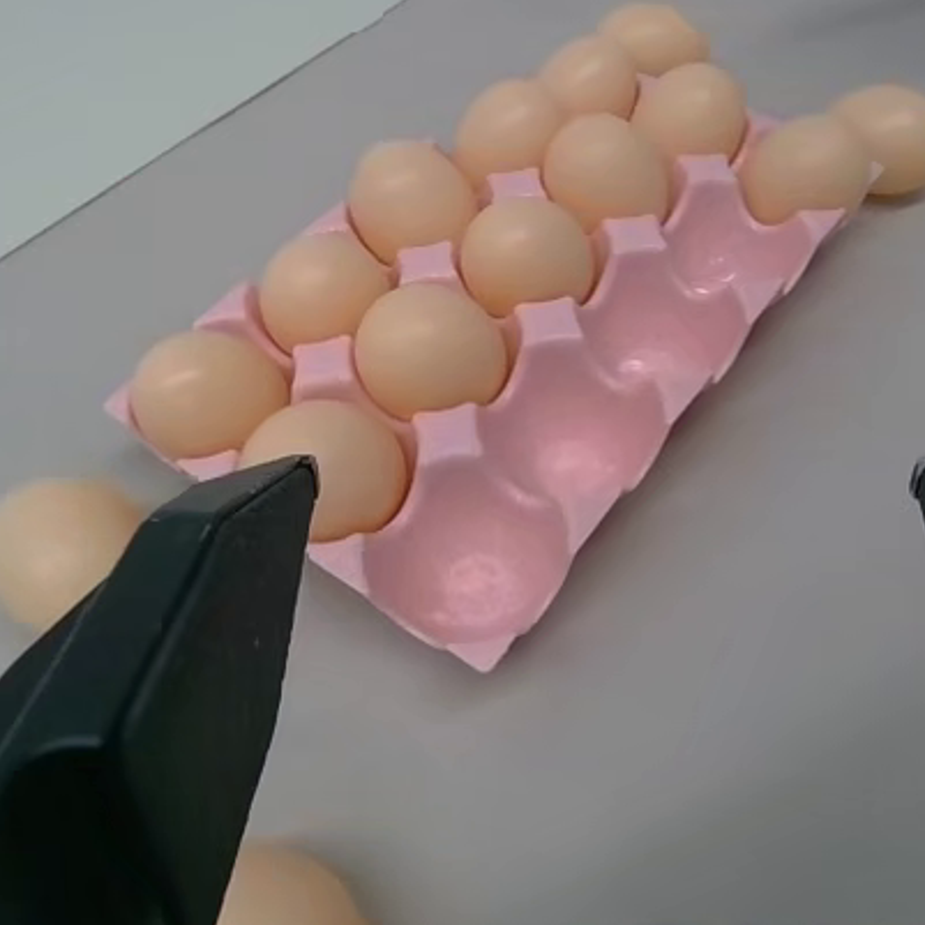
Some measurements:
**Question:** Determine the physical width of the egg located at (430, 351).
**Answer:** The egg located at (430, 351): about 4.0 centimetres.

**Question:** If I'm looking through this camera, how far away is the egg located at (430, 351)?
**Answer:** That's 23.7 centimetres.

